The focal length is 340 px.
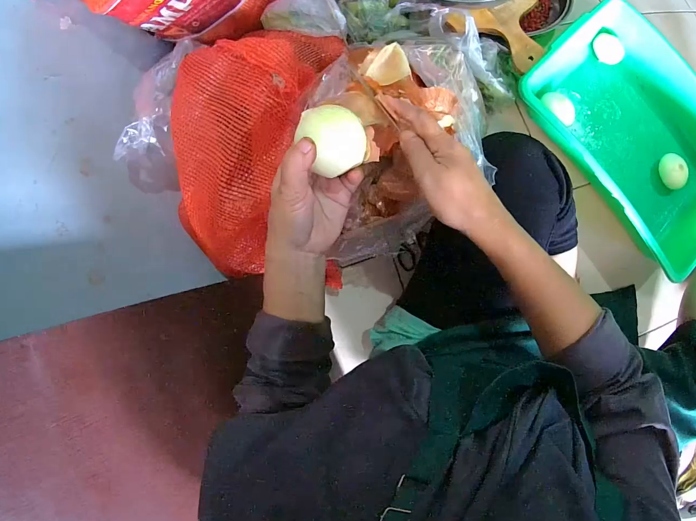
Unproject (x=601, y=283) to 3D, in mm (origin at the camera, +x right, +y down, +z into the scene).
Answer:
(423, 40, 445)

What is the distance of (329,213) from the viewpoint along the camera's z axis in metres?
0.308

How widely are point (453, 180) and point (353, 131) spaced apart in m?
0.092

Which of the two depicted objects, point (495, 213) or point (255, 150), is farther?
point (255, 150)

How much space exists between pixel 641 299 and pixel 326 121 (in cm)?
58.7

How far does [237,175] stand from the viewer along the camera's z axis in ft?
1.153

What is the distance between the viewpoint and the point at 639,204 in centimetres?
40.4

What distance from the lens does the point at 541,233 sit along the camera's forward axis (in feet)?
1.194

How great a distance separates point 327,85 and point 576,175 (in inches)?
16.24

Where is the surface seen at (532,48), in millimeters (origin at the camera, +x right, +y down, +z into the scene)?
(276, -326, 377)

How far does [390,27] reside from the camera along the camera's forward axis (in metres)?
0.441

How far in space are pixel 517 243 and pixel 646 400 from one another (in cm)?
18.9

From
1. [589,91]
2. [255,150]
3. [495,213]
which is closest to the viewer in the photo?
[495,213]

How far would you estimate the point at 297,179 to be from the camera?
0.837 feet

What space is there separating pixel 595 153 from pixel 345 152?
0.450 meters

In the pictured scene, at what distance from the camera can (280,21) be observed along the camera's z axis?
1.380 feet

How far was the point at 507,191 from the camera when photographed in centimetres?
39.1

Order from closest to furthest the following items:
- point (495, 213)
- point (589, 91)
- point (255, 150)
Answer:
point (495, 213) < point (255, 150) < point (589, 91)

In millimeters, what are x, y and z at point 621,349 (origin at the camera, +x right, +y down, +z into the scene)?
(240, 79, 215)

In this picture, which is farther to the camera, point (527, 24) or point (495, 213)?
point (527, 24)

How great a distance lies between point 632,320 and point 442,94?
1.668ft

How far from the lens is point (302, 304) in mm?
318
